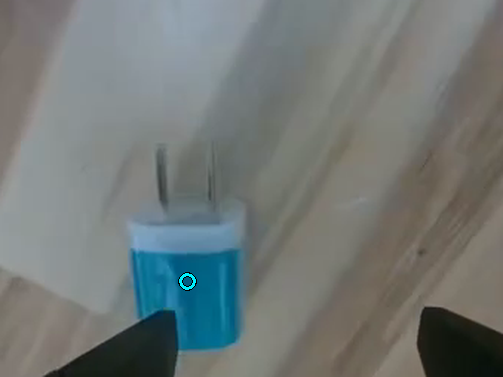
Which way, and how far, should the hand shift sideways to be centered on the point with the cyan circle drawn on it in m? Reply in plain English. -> Estimate: 0.028 metres to the left.
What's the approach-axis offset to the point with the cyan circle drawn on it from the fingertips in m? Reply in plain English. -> Looks like 0.011 metres.
